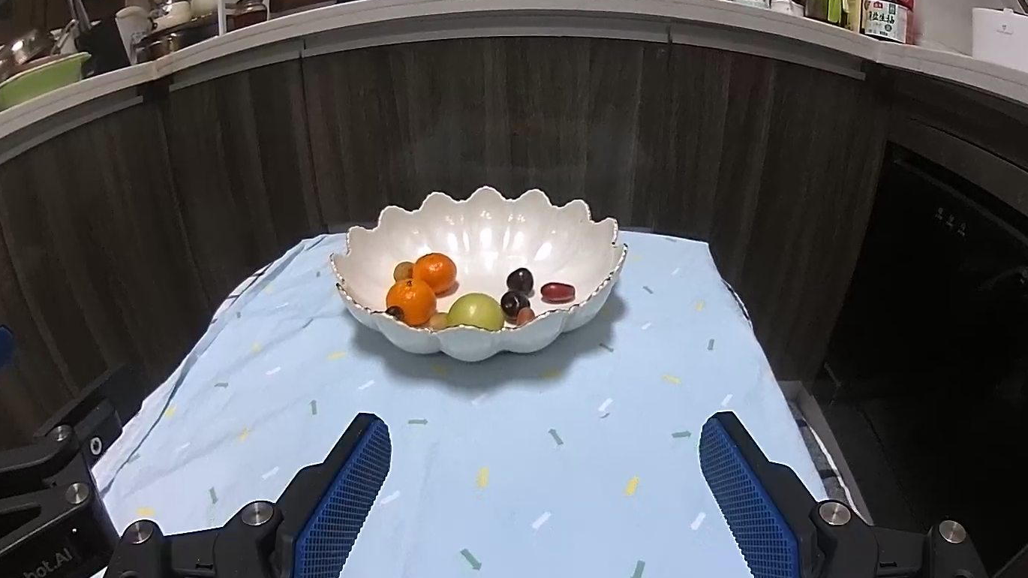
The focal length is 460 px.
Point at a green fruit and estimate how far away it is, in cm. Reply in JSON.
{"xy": [472, 308], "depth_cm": 37.4}
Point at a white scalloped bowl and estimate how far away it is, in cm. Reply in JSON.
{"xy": [489, 233], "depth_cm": 54.4}
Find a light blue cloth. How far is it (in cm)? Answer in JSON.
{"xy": [547, 464], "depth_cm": 29.7}
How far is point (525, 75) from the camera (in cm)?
64.0
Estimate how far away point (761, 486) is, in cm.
8.0
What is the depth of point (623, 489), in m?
0.277
